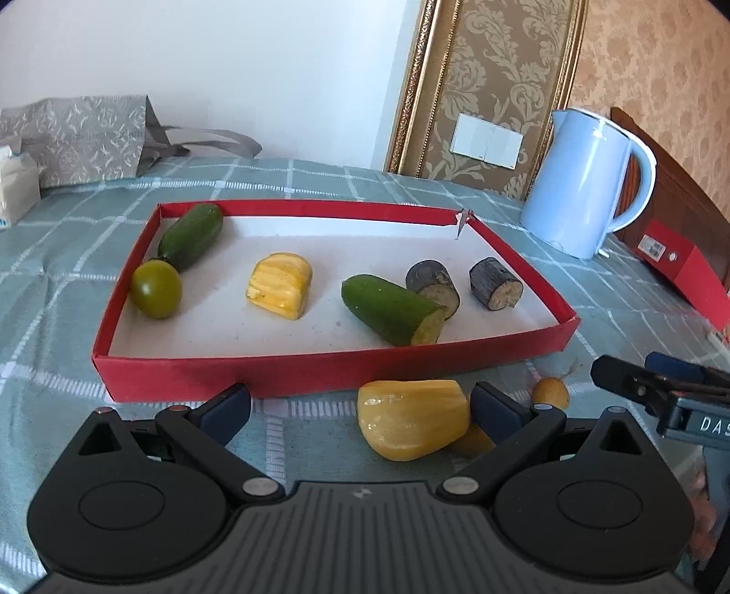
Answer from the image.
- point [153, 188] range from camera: 356 mm
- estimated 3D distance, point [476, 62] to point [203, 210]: 629 mm
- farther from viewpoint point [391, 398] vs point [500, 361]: point [500, 361]
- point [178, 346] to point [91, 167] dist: 367 mm
